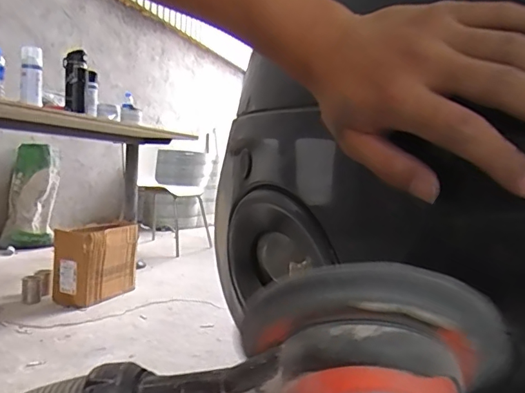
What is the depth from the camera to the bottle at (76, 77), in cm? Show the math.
Edges: (74, 49), (77, 113)
Actual size across the view ≈ 23.1 cm
Size in the image = √((77 − 74)² + (113 − 49)²) = 64 px
Focal length ≈ 460 px
Distance = focal length × actual size / size in the image = 460 × 23.1 / 64 = 166.0 cm
